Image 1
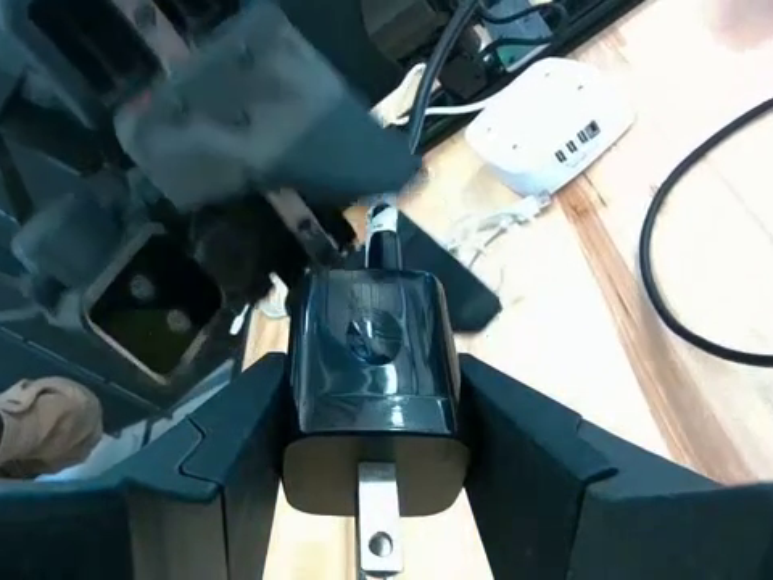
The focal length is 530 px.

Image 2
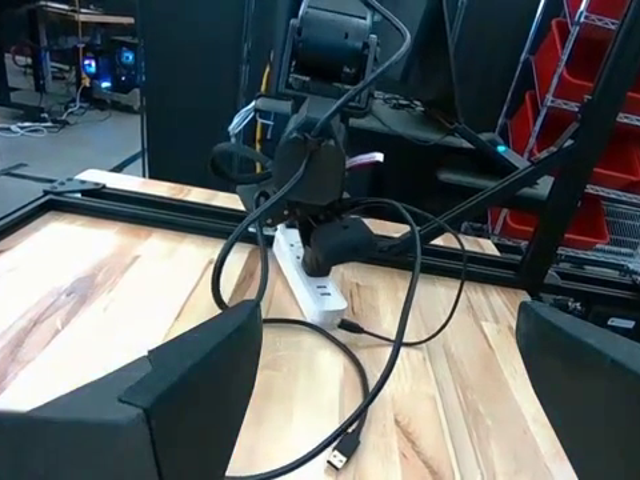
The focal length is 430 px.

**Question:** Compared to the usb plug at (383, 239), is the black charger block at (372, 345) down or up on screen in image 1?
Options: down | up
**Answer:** down

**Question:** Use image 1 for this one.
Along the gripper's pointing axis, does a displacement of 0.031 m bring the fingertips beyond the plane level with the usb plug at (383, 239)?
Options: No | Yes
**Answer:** Yes

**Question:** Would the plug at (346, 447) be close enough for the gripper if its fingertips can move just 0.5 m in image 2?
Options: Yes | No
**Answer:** Yes

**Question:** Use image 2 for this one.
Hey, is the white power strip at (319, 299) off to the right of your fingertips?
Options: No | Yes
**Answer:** No

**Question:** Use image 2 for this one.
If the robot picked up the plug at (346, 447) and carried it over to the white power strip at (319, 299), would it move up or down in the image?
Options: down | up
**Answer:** up

